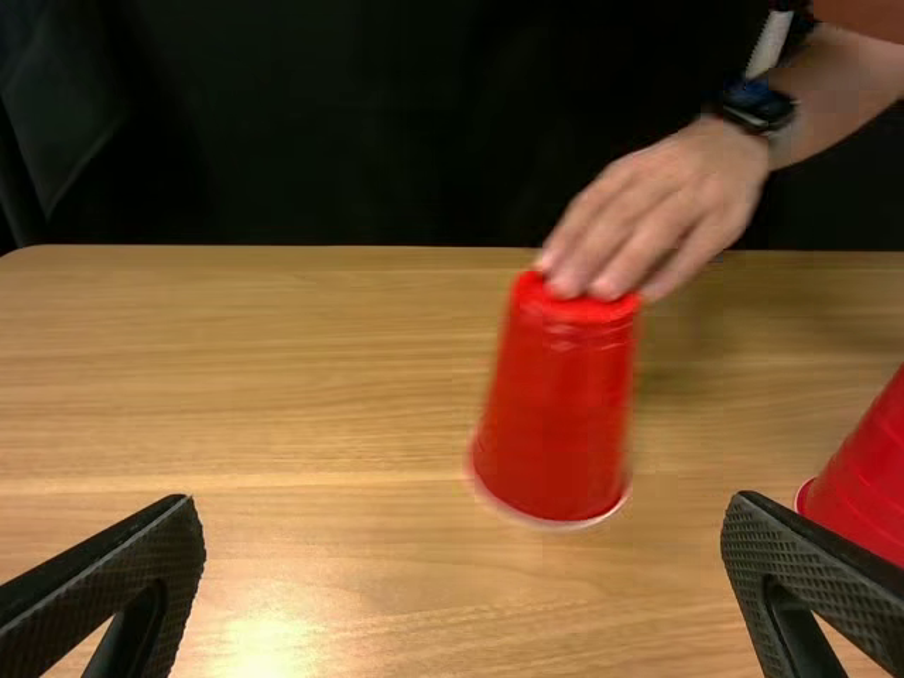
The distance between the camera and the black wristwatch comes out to 13.0 inches.
